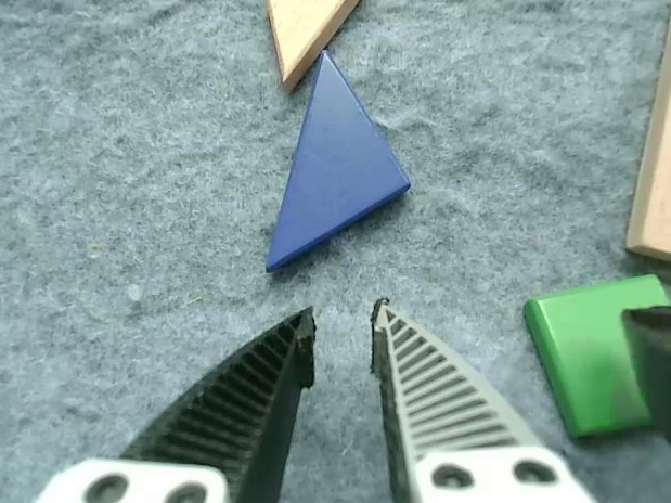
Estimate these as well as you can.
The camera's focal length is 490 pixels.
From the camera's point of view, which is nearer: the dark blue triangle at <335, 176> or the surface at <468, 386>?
The surface at <468, 386>.
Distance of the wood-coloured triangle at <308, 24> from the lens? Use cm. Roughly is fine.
14cm.
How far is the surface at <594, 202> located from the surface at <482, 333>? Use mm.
49mm.
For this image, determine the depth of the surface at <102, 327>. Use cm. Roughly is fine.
14cm.
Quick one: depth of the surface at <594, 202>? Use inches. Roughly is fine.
6in.
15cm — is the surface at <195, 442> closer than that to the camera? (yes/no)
Yes.
